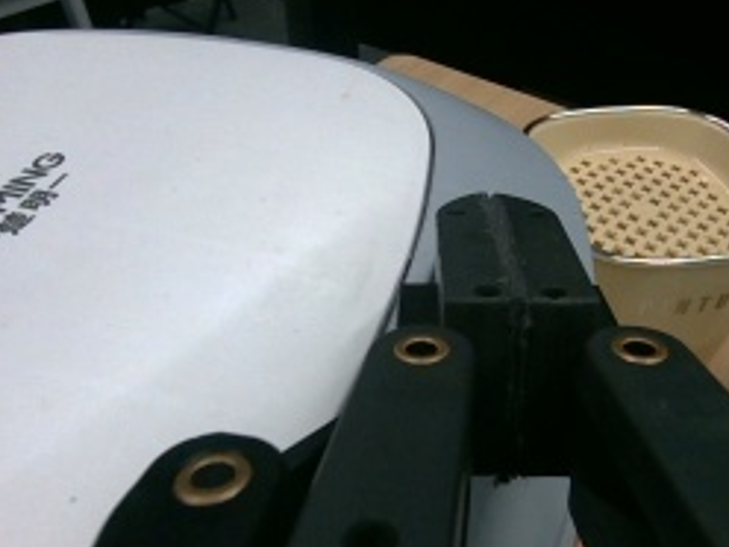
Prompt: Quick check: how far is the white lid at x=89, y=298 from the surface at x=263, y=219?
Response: 0.034 m

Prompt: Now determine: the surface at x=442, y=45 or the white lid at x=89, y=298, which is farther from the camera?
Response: the surface at x=442, y=45

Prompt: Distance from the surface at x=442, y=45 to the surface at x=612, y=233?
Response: 0.984 m

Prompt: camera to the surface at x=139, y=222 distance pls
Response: 0.134 m

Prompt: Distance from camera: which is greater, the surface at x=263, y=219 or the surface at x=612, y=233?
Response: the surface at x=612, y=233

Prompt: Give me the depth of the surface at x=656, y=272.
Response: 0.292 m

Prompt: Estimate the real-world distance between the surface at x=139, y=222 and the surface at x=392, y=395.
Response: 0.084 m

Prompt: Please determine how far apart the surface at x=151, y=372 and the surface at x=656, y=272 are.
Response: 0.254 m

